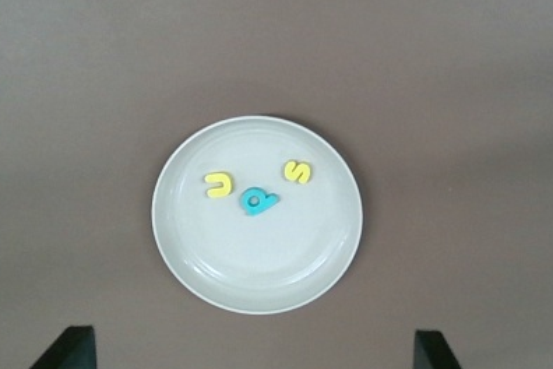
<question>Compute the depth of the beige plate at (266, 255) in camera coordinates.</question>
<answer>53.7cm.</answer>
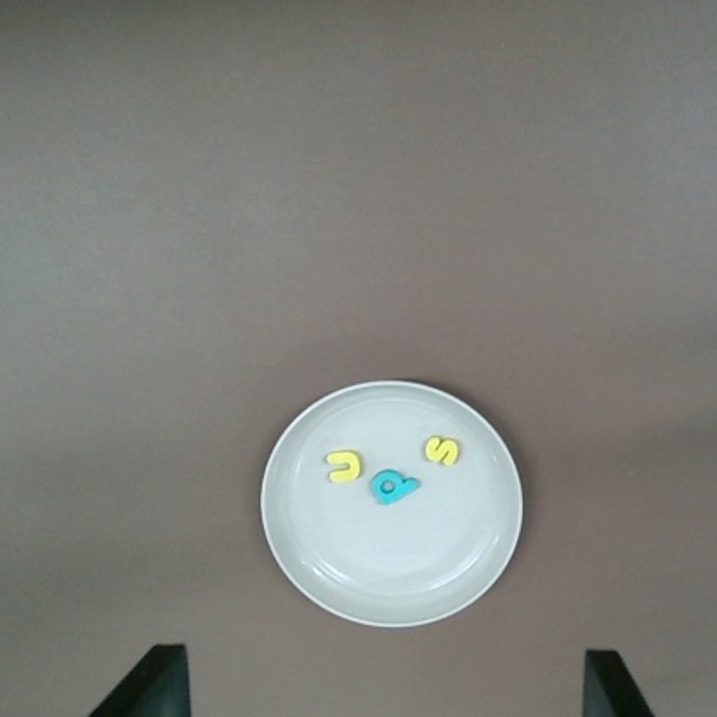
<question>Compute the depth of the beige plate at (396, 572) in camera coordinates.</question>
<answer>54.2cm.</answer>
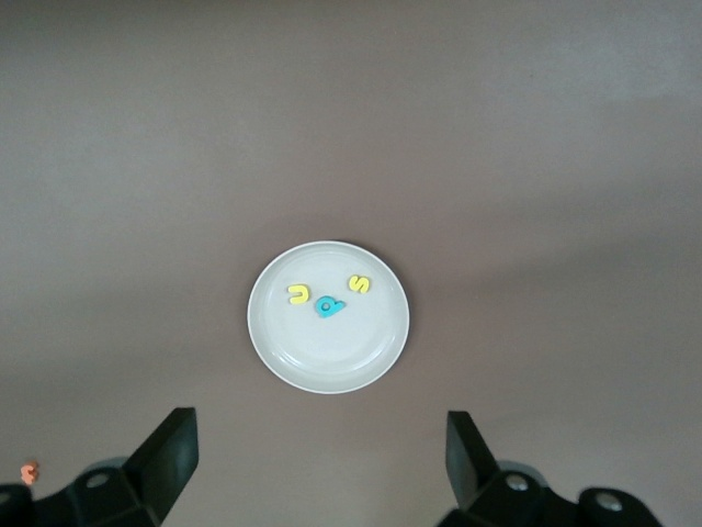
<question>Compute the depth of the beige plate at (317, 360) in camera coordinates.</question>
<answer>55.3cm.</answer>
